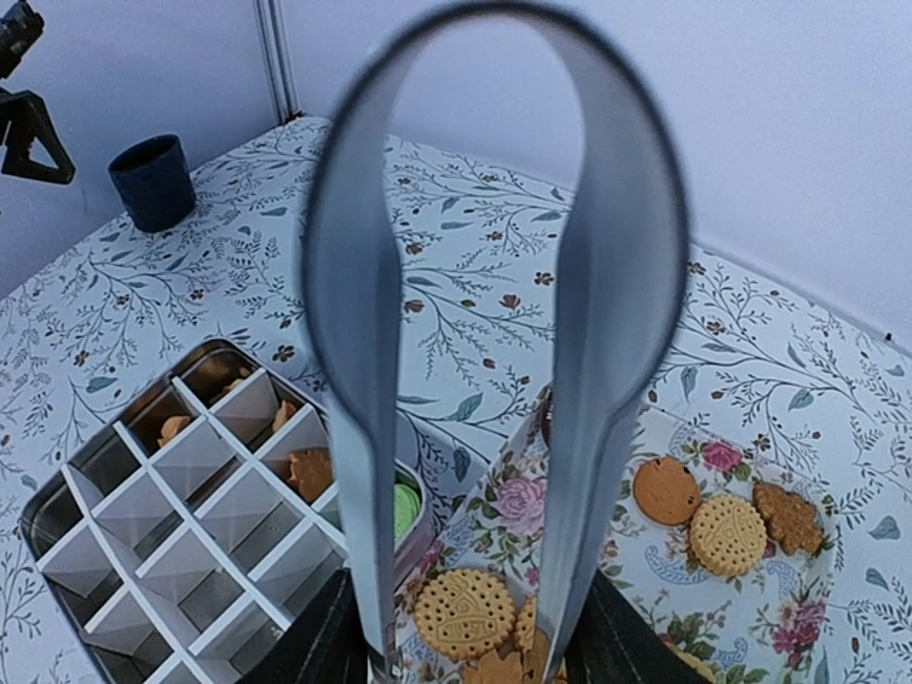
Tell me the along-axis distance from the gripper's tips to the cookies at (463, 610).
71 millimetres or so.
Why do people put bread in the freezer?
Freezing slows staling and mold, so the bread keeps longer.
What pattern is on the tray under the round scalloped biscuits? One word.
Floral
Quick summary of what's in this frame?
A gripper reaches over a floral tray of cookies on a patterned tabletop, with a divided bin to the left and a dark cup farther back.
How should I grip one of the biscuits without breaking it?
Close slowly on its outer edges with light force, since it could crumble.
